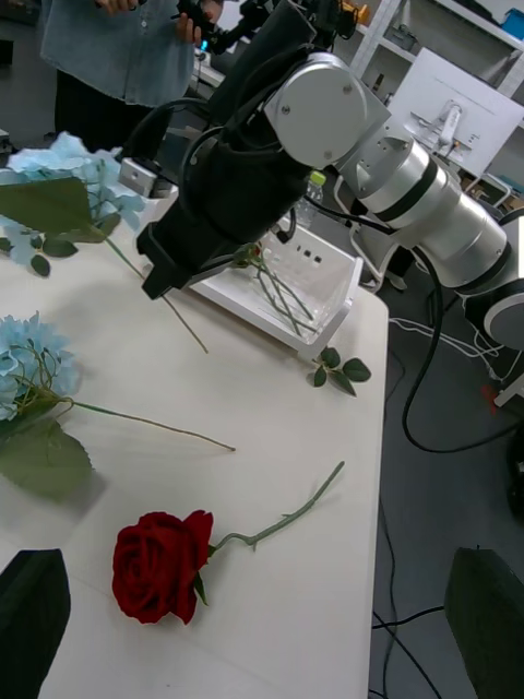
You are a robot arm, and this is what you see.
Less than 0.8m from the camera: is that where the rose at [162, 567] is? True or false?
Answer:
True
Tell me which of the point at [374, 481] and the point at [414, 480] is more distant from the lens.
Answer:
The point at [414, 480]
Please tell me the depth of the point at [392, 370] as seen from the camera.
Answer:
2.42m
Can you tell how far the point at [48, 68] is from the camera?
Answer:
3.57m
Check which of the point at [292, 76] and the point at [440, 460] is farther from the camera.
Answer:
The point at [440, 460]
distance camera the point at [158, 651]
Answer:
0.34m
